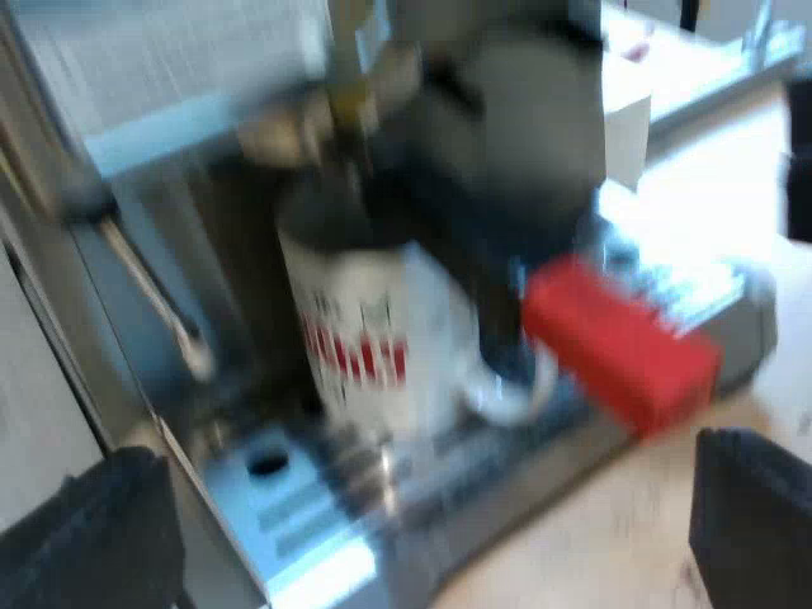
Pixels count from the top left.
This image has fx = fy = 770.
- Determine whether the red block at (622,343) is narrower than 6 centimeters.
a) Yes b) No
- a
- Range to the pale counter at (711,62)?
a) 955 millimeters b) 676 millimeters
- b
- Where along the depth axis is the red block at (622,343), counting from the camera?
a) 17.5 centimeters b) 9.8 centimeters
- a
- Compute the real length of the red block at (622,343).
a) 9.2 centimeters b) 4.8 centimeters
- b
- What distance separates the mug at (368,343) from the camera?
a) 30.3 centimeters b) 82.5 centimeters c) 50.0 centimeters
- a
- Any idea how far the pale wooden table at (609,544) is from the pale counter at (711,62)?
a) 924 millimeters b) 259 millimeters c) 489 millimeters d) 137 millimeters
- c
